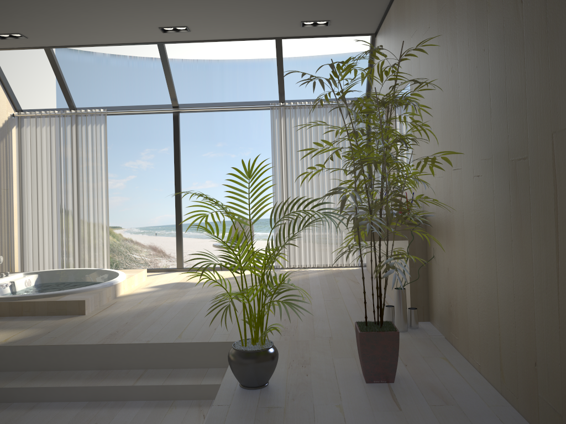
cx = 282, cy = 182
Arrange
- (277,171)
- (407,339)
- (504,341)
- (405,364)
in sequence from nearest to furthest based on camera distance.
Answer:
(504,341) → (405,364) → (407,339) → (277,171)

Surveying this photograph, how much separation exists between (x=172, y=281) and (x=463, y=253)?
12.0 feet

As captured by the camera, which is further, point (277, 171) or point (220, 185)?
point (220, 185)

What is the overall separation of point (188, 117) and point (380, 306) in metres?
14.6

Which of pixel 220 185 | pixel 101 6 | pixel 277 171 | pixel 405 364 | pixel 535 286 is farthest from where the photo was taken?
pixel 220 185

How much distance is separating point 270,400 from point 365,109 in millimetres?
1443

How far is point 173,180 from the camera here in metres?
16.2

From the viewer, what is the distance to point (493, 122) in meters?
2.30

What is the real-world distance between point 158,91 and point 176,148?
10545 millimetres

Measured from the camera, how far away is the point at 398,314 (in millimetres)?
3347

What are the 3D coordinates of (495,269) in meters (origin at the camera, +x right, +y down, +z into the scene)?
(1.01, 0.41, 2.33)

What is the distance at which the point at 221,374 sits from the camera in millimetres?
3129

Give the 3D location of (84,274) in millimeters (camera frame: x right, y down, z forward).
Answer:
(-2284, 1055, 5640)

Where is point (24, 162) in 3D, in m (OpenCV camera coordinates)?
(-3.32, -0.26, 6.27)

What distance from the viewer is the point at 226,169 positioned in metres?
16.5

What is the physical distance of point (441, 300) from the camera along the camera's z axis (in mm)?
3247

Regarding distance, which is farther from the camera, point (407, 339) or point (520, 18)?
point (407, 339)

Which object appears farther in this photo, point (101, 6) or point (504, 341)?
point (101, 6)

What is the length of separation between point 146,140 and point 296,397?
47.8 ft

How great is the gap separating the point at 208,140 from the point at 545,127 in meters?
15.1

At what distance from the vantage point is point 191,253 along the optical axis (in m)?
16.3

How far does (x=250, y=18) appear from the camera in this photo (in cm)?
497

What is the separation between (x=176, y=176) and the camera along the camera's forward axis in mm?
6291
